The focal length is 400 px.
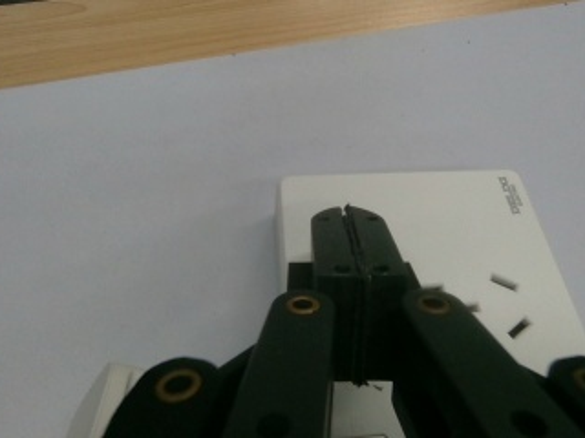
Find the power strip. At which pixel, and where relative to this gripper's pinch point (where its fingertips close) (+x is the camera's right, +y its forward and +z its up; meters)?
(465, 238), offset (0.042, 0.012, 0.001)

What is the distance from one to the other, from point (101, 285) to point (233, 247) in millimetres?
47

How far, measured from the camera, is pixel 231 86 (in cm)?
18.7

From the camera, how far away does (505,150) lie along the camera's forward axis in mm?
176

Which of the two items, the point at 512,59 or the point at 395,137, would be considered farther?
the point at 512,59

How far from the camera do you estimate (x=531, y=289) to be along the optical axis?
118 mm

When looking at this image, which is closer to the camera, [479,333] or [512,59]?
[479,333]

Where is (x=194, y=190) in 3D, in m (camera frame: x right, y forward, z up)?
(-0.039, 0.158, 0.011)

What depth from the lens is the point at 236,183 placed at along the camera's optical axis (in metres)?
0.160

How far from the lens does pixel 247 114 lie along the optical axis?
0.588ft

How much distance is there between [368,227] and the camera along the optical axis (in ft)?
0.308

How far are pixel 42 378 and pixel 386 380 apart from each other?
0.349ft

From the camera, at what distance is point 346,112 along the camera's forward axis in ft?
0.601

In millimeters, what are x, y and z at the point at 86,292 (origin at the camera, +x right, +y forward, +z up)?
(-70, 136, -25)

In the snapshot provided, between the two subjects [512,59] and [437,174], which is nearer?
[437,174]

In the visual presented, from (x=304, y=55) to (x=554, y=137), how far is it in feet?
0.415

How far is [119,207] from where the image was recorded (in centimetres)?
15.3

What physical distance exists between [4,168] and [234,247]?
0.321 ft
